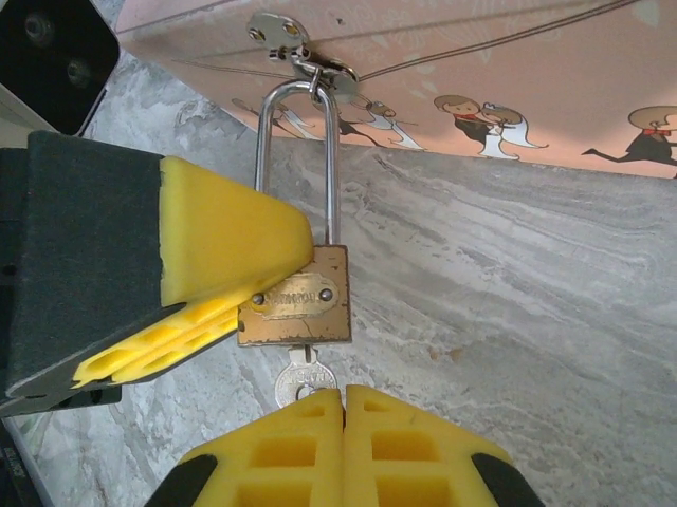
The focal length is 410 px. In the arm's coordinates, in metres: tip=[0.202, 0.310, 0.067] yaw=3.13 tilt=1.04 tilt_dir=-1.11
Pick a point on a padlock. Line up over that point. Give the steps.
Padlock: at (304, 311)
Spot straight below the gripper: (444, 418)
Gap right in the picture ~ -0.002 m
Gap up in the picture ~ 0.021 m
Picture right, in the arm's axes = (cos(yaw), sin(yaw)) = (cos(3.13), sin(3.13)) = (-1.000, 0.012)
Picture up, in the arm's axes = (-sin(yaw), cos(yaw)) = (-0.012, -1.000)
Move = gap right * picture right + gap up * picture up = -0.002 * (-1.000, 0.012) + 0.021 * (-0.012, -1.000) = (0.002, -0.021) m
Goal = tip + move = (0.202, 0.310) + (0.002, -0.021) = (0.204, 0.289) m
Length of the move = sqrt(0.002**2 + (-0.021)**2) = 0.021 m
Lined up already (within 0.02 m)? 0.021 >= 0.02, so no
